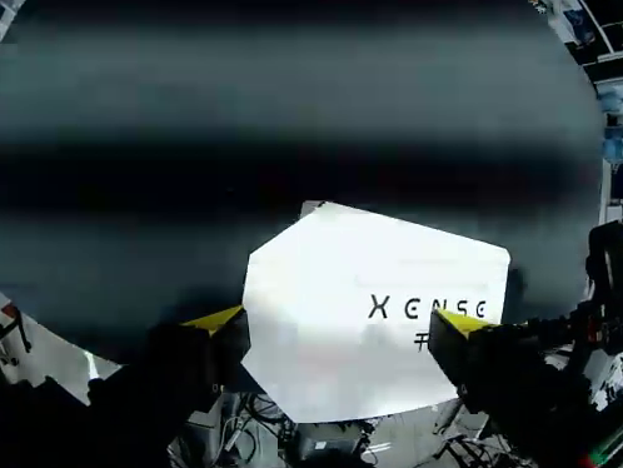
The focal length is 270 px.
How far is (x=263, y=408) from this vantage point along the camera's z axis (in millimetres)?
911

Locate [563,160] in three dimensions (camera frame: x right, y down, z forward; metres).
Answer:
(0.407, -0.114, 0.270)

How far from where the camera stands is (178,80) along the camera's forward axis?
0.522 feet

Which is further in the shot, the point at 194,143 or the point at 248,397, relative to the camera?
the point at 248,397

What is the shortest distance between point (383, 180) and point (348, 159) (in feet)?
0.113

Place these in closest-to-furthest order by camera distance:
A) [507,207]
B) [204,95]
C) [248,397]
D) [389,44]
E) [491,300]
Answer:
1. [204,95]
2. [389,44]
3. [491,300]
4. [507,207]
5. [248,397]

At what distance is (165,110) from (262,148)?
8.3 cm

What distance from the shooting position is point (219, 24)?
15.5 cm

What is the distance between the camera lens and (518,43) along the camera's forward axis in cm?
22.0

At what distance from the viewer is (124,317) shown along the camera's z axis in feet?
0.582

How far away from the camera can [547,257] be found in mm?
282

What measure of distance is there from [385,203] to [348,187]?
35mm

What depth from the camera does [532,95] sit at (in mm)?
236

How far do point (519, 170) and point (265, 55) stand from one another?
12.09 inches

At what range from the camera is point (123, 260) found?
171 mm

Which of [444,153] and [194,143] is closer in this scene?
[194,143]

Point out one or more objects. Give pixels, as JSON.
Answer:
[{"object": "lid", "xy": [363, 298]}]

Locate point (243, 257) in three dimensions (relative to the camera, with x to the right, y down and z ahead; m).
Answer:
(-0.051, 0.017, 0.192)
